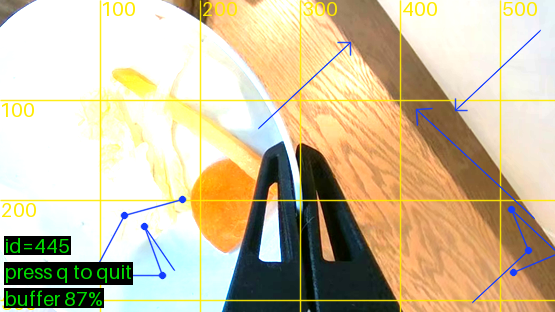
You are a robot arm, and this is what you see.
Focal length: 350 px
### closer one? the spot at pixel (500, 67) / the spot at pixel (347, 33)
The spot at pixel (500, 67).

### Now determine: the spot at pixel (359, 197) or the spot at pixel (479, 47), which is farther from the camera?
The more distant is the spot at pixel (359, 197).

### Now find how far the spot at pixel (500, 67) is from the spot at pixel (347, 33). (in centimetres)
My estimate is 32.6 centimeters.

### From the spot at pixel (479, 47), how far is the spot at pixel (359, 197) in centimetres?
39.8 centimeters

